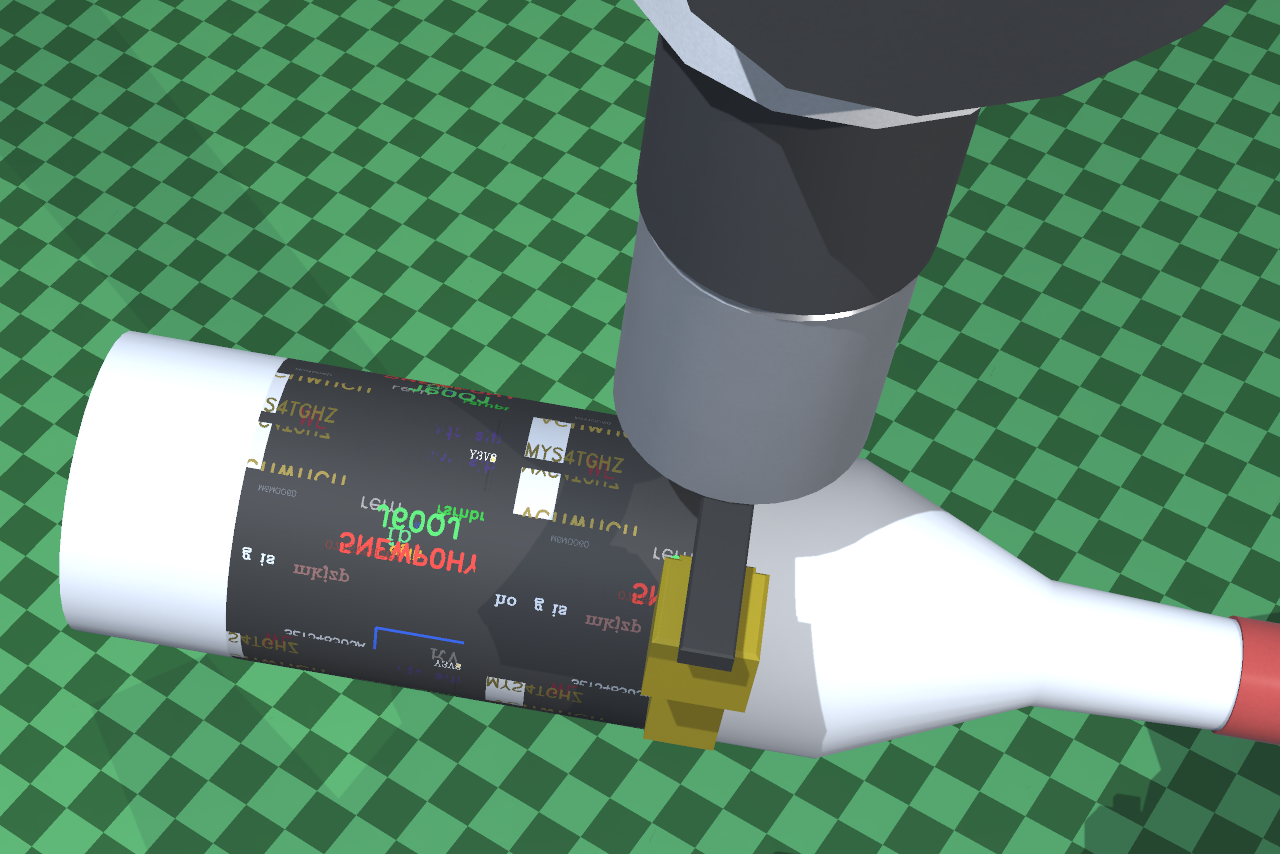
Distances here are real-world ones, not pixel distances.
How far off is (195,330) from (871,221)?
1869 mm

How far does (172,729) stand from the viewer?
1.925 metres

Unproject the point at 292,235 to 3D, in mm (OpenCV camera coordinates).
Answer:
(-359, -198, 2278)

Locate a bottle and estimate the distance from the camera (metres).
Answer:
(570, 562), 0.514 metres

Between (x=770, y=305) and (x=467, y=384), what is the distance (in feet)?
5.692

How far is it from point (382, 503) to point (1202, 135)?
192.0 centimetres

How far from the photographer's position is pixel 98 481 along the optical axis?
514 millimetres

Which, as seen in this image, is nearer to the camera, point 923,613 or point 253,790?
point 923,613

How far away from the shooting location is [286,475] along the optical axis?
0.515 metres

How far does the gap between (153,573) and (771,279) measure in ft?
0.604

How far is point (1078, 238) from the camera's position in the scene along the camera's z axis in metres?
2.216

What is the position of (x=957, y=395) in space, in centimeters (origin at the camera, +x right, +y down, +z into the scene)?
(30.3, -3.0, 210.3)

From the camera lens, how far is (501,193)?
2299 mm

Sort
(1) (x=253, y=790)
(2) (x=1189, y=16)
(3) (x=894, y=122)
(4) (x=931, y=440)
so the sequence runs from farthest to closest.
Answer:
1. (4) (x=931, y=440)
2. (1) (x=253, y=790)
3. (3) (x=894, y=122)
4. (2) (x=1189, y=16)

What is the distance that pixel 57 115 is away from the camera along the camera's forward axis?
2408 mm

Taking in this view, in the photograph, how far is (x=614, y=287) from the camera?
2.210 m

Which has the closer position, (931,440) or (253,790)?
(253,790)

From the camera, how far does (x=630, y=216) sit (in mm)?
2268
